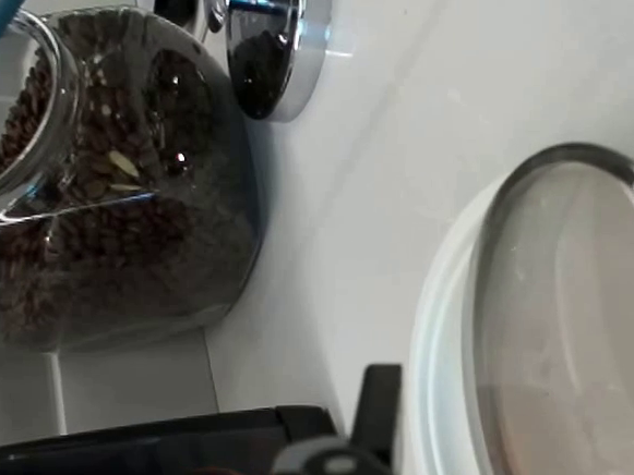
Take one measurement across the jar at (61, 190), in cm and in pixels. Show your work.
True size: about 19.5 cm
Endpoints: (32, 15), (88, 343)
Apparent size = sqrt((88 - 32)^2 + (343 - 15)^2) = 333 px
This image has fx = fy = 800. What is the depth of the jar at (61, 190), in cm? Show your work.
Depth = focal length * true size / apparent size = 800 * 19.5 / 333 = 46.8 cm
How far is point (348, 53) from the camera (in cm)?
37.8
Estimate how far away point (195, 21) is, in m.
0.574
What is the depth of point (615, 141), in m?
0.227
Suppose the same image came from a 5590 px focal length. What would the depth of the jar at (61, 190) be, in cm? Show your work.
Depth = focal length * true size / apparent size = 5590 * 19.5 / 333 = 327.3 cm
